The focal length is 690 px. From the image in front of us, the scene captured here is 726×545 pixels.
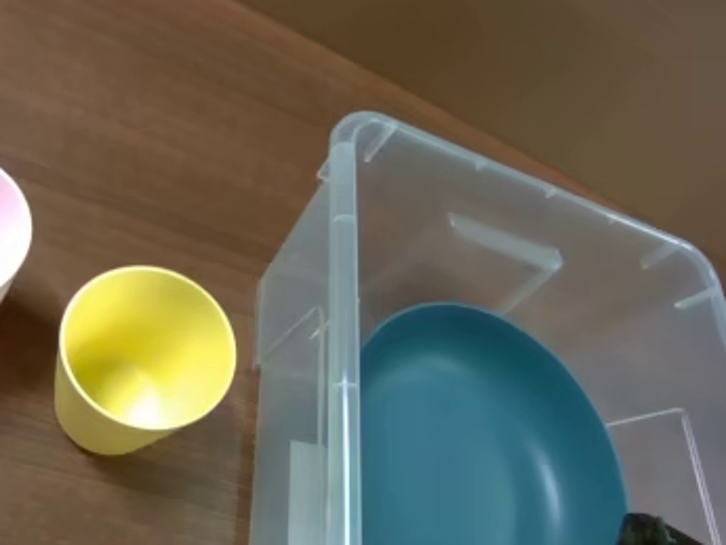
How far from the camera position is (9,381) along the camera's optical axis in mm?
323

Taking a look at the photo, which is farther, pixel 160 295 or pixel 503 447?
pixel 503 447

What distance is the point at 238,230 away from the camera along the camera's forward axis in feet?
1.462

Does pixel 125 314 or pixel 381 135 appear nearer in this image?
pixel 125 314

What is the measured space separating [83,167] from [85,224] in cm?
4.1

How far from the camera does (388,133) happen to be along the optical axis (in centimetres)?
35.1

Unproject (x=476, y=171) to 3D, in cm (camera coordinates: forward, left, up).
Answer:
(38.1, -6.0, 5.4)

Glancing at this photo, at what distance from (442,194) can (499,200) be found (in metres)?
0.033

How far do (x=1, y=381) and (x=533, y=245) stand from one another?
1.010 feet

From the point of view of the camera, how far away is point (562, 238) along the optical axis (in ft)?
1.386

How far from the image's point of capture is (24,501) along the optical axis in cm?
30.0

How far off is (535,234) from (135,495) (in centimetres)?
26.9

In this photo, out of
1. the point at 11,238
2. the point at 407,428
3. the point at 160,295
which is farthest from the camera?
the point at 407,428

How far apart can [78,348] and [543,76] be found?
0.449 m

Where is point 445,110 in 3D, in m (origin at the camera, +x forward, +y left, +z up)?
(0.631, -0.071, 0.144)

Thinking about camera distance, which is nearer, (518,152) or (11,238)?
(11,238)

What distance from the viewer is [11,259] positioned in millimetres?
273

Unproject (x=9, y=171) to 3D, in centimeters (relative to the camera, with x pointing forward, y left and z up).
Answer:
(37.8, 20.5, 5.9)

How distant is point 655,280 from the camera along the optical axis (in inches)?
17.74

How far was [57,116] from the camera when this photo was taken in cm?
41.4

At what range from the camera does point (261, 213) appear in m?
0.464

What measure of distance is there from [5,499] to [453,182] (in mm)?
279

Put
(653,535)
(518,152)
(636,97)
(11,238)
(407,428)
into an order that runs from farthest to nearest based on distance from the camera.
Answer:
(518,152)
(636,97)
(407,428)
(11,238)
(653,535)
